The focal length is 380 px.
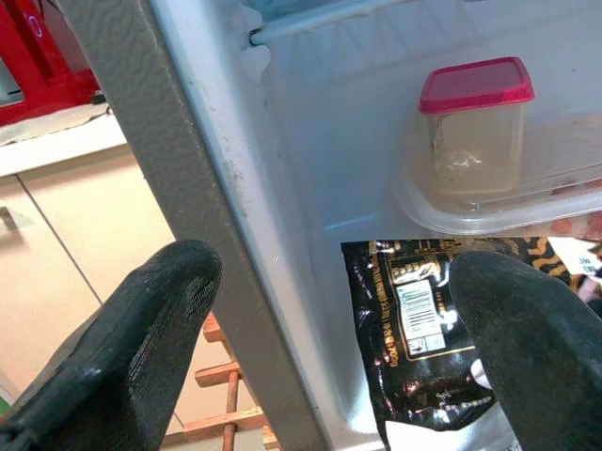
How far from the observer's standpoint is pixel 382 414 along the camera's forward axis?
0.615 feet

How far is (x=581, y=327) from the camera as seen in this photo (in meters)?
0.061

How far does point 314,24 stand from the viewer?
285 mm

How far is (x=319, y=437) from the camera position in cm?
19.3

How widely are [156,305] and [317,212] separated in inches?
10.84

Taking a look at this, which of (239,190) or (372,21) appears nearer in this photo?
(239,190)

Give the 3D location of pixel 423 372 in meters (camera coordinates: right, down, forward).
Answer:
(0.059, 0.071, 0.184)

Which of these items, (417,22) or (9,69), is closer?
(417,22)

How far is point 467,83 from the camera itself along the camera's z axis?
0.252 metres

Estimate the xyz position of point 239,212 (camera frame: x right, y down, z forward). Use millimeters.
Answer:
(-22, -5, 131)

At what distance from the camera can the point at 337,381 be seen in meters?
0.194

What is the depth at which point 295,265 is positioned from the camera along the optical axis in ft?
0.521

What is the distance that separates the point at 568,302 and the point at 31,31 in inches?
40.19

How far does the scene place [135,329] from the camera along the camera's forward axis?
0.205 feet

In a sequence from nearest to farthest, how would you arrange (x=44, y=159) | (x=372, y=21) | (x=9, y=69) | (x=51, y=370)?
(x=51, y=370), (x=372, y=21), (x=44, y=159), (x=9, y=69)

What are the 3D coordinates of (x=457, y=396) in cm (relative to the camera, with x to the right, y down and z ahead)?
(7.3, 8.0, 17.7)

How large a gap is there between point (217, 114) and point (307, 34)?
21.2 centimetres

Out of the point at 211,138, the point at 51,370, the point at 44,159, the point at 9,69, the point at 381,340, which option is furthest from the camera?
the point at 9,69

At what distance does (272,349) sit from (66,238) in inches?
23.57

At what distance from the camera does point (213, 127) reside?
0.378ft

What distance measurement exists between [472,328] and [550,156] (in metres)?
0.256

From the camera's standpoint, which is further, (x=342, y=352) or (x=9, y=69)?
(x=9, y=69)

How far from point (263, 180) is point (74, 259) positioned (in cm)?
63.9
